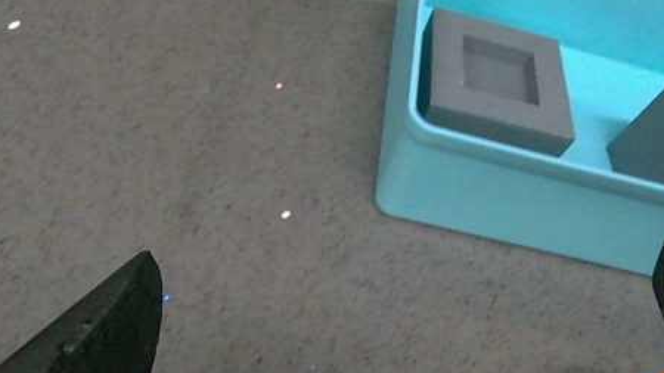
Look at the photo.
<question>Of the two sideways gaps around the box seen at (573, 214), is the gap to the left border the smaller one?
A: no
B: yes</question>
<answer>A</answer>
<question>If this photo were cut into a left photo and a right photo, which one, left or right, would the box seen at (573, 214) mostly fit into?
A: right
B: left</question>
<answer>A</answer>
